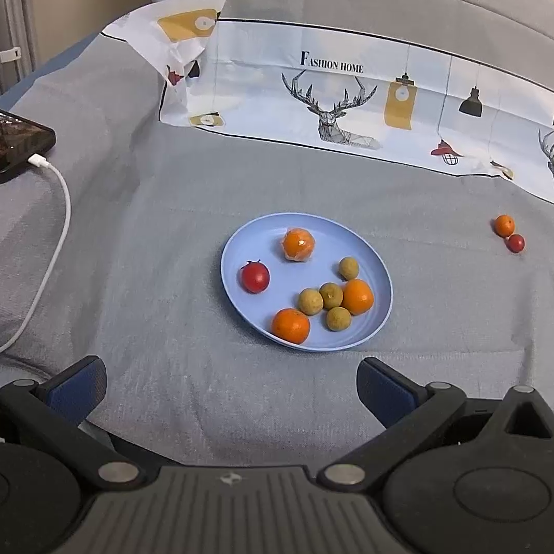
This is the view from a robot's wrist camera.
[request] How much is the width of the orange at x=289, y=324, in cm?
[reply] 3.7 cm
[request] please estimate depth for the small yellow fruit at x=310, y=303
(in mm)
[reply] 388 mm
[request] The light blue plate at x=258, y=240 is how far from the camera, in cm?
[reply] 45.7 cm
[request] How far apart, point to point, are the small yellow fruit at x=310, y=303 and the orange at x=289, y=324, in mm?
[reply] 43 mm
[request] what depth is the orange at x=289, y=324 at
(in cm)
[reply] 35.7 cm
